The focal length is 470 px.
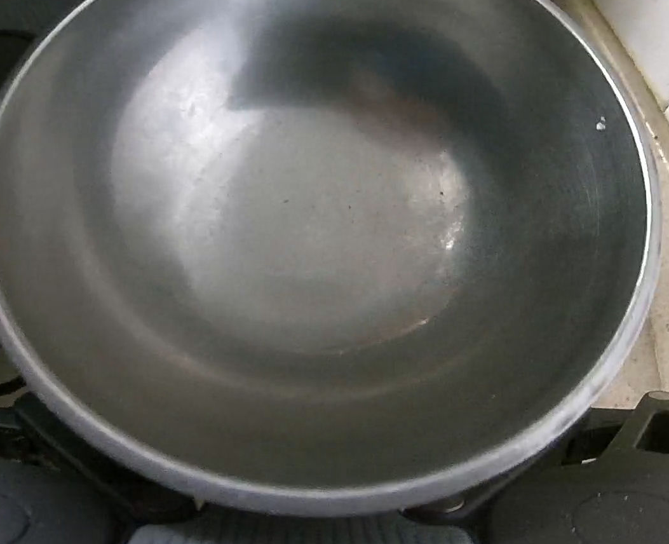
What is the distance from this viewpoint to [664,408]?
7.3 centimetres

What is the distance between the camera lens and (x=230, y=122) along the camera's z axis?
0.318 feet

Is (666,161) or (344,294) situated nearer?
(344,294)

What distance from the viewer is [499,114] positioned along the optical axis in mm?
91

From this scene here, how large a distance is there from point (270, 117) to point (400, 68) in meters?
0.03

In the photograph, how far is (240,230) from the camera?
0.09 m

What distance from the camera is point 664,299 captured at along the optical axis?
0.461 ft

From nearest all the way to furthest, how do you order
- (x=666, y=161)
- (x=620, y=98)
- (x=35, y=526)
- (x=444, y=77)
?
(x=35, y=526)
(x=620, y=98)
(x=444, y=77)
(x=666, y=161)

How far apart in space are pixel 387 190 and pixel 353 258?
0.02 m

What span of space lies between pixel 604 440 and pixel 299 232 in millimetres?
74

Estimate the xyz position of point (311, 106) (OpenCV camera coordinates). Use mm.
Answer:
(-5, -36, 100)

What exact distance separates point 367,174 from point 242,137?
28mm

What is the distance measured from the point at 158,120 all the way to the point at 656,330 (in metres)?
0.17

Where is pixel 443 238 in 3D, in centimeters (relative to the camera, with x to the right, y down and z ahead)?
(2.3, -0.7, 9.6)

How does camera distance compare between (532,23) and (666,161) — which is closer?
(532,23)

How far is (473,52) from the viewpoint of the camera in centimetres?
9.0

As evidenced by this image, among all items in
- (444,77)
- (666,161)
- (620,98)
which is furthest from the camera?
(666,161)

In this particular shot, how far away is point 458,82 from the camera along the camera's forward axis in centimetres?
9.4

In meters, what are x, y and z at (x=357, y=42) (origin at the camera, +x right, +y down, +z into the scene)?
(0.006, -0.050, 0.095)

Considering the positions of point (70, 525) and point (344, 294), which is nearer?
point (70, 525)

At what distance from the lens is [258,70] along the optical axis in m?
0.10

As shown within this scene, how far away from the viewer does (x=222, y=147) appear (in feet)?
0.32

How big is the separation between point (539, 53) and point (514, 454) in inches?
2.94
